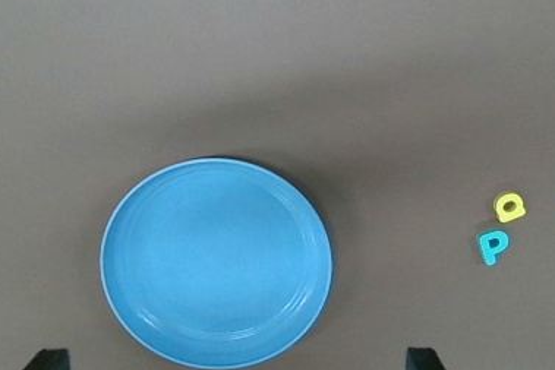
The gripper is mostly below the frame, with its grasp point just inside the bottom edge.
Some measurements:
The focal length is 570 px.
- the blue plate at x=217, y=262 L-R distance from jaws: 4 cm left
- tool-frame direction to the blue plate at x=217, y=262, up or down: down
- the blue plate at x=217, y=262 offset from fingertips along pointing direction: 34 cm
